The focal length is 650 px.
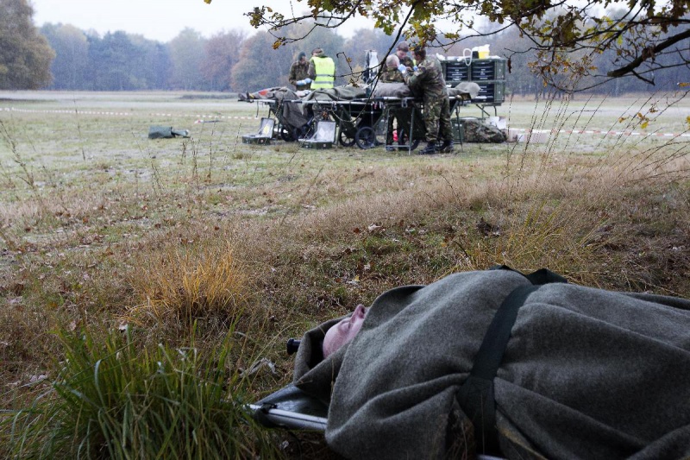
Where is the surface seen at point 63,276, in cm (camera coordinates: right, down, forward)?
(-211, 35, 485)

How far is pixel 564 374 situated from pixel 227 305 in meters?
2.40

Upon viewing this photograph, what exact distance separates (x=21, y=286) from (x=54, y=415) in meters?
2.92

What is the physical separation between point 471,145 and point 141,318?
13128 millimetres

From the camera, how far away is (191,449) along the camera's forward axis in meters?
2.09

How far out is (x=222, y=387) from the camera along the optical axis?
2.47 metres

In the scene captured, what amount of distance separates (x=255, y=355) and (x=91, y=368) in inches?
50.7

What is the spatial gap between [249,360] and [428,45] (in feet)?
9.73

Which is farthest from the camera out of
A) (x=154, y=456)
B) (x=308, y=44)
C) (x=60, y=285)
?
(x=308, y=44)

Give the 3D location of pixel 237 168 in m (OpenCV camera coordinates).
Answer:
(-1.97, -1.12, 11.87)

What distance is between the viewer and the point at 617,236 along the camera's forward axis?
511 centimetres

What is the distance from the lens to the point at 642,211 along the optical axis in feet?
20.1

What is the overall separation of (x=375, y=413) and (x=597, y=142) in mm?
15073

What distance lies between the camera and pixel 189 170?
11625mm

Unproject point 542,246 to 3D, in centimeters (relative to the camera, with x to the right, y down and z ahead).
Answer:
(131, 11, 429)

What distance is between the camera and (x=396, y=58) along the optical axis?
13.7m

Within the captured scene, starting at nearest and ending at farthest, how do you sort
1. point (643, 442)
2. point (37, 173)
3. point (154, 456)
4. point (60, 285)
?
point (643, 442), point (154, 456), point (60, 285), point (37, 173)

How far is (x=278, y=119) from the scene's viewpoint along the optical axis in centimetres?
1675

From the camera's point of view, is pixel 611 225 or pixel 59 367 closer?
pixel 59 367

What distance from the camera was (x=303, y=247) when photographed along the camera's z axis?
5.23 meters

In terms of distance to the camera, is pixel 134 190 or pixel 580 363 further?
pixel 134 190

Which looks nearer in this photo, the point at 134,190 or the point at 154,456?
the point at 154,456

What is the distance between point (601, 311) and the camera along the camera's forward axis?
196cm
